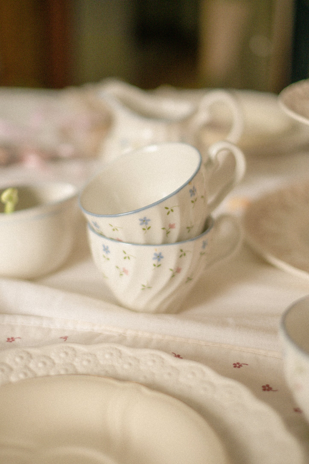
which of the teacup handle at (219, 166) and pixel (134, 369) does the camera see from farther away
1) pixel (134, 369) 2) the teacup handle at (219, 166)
2
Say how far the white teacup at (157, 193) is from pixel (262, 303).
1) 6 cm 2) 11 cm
2
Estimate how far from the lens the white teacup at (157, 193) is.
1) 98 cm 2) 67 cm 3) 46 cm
3
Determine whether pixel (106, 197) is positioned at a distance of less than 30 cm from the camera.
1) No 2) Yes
1
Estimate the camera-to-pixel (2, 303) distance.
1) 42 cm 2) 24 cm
1
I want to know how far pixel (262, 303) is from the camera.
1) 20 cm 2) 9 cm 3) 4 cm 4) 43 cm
4
